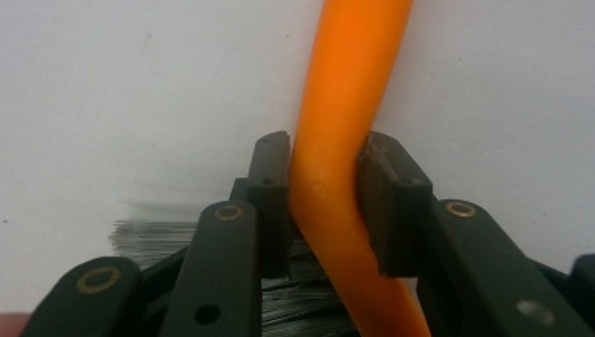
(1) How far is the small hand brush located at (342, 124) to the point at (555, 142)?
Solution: 72 mm
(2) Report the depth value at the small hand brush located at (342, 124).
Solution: 83 mm
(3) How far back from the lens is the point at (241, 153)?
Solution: 112 mm
